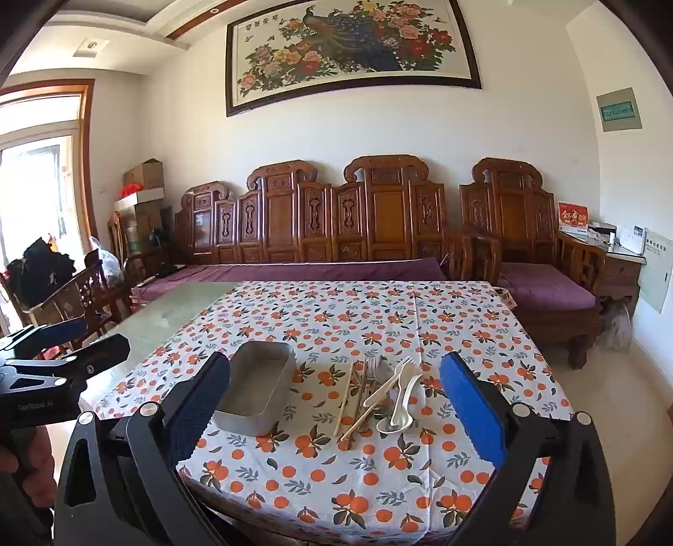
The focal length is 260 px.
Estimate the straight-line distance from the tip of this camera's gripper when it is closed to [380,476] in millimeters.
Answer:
283

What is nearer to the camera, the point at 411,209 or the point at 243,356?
the point at 243,356

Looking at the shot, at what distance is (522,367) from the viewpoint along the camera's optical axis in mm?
426

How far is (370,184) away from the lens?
4.927 ft

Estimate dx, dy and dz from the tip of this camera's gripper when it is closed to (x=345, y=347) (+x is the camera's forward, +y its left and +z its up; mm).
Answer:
(458, -24, -113)

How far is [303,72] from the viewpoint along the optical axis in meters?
1.328

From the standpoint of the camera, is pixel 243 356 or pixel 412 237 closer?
pixel 243 356

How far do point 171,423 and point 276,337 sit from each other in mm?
604

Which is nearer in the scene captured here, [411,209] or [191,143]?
[411,209]

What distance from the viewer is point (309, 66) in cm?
130.1

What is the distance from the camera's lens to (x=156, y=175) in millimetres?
1799

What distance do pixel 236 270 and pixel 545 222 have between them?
2.070 metres

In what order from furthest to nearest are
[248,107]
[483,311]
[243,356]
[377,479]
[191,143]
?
1. [191,143]
2. [248,107]
3. [483,311]
4. [243,356]
5. [377,479]

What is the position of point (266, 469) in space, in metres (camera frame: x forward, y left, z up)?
(0.299, 0.101, -0.275)

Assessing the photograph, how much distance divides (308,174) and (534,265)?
5.056ft

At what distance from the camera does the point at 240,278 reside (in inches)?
57.57

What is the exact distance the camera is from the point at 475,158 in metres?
1.322

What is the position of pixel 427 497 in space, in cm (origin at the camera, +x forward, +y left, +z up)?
(23.6, -12.0, -27.9)

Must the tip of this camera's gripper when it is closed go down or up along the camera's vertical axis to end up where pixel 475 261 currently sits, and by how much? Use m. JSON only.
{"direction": "up", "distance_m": 0.135}

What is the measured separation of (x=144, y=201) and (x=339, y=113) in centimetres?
167.3

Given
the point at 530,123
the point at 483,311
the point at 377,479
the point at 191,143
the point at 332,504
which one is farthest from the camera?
the point at 191,143

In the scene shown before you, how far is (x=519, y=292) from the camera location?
907 millimetres

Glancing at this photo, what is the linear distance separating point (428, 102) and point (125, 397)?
6.445 ft

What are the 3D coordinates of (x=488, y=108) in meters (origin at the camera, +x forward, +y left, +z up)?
(1.163, -0.988, 1.131)

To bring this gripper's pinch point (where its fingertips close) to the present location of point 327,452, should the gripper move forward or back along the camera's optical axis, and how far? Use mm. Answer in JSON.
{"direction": "forward", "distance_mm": 201}

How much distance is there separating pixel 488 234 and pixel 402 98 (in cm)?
101.3

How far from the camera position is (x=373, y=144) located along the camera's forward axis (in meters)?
1.455
